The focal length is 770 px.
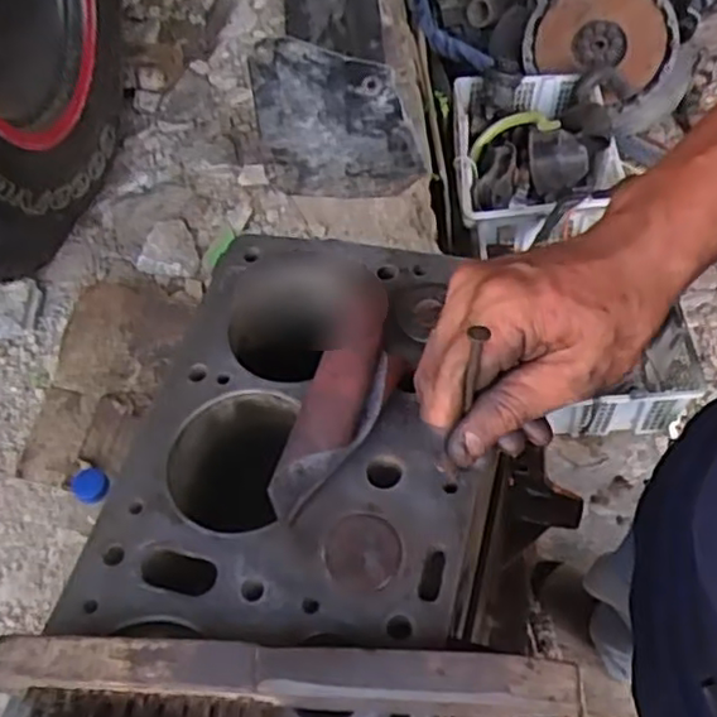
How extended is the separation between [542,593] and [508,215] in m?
0.801

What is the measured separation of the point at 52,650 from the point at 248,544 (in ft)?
0.307

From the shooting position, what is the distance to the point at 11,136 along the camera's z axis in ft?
2.996

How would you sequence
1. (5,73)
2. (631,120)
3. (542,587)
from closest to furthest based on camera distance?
(5,73), (542,587), (631,120)

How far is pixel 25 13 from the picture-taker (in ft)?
3.378

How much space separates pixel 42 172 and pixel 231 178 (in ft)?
0.996

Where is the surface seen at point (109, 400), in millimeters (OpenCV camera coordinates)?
(-315, 53, 968)

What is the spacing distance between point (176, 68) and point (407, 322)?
1.094 meters

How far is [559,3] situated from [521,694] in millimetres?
1891

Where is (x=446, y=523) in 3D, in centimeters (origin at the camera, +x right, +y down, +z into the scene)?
(4.1, 7.7, 35.8)

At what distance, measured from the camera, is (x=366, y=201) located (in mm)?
1173

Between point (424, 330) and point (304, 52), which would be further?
point (304, 52)

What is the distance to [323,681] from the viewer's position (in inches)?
11.52

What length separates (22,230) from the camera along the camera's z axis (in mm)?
942

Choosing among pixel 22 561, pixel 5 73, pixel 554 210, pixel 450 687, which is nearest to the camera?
pixel 450 687

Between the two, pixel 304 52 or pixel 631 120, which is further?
pixel 631 120

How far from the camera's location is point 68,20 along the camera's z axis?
3.520ft

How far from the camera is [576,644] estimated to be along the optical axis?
1240mm

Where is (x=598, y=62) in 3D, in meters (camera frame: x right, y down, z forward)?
(0.605, -0.745, 1.928)

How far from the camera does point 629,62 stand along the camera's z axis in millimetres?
1893

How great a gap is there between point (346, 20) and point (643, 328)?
3.779 ft

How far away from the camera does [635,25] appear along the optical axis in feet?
6.100
